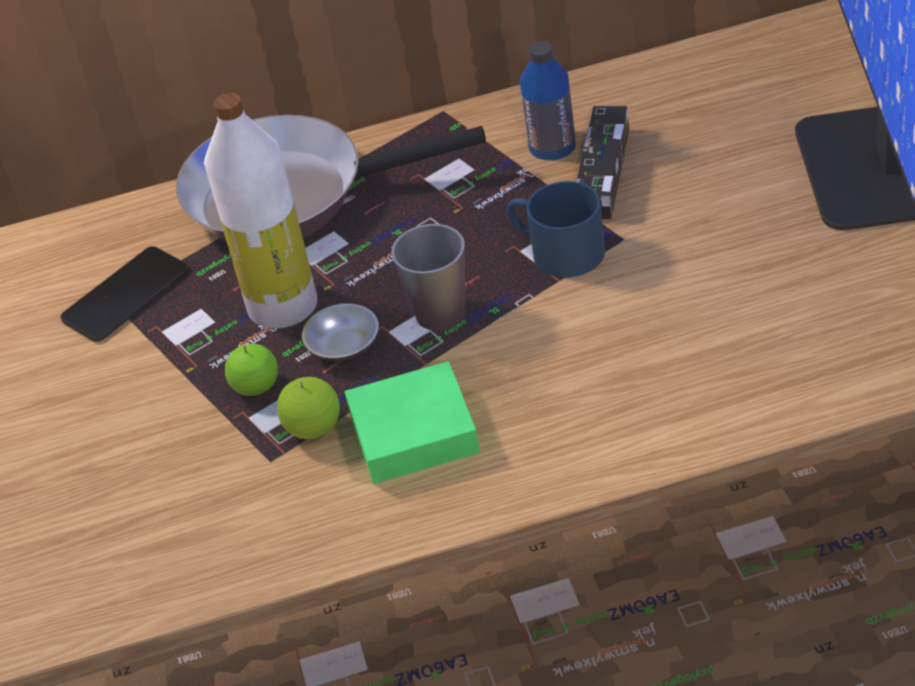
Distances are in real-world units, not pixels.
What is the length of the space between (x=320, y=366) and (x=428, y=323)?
13.8 centimetres

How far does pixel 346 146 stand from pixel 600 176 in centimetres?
34.8

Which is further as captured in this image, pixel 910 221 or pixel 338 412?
pixel 910 221

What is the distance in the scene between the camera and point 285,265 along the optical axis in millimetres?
2200

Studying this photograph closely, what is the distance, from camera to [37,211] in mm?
2758

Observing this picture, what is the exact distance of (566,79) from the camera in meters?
2.36

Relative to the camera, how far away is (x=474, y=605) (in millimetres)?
2792

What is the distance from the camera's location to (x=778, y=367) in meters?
2.10

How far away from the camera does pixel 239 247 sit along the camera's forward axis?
217.8cm

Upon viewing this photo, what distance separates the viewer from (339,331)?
2236 mm

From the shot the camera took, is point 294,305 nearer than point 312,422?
No

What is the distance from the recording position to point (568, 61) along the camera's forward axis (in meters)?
2.83

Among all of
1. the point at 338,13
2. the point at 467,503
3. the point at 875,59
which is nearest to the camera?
the point at 467,503

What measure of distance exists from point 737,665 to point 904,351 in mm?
724

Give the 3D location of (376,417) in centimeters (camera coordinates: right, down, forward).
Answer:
(-9.0, 8.3, 207.8)

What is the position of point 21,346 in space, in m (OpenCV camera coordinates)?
(-0.538, 0.004, 2.301)

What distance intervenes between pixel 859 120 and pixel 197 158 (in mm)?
862
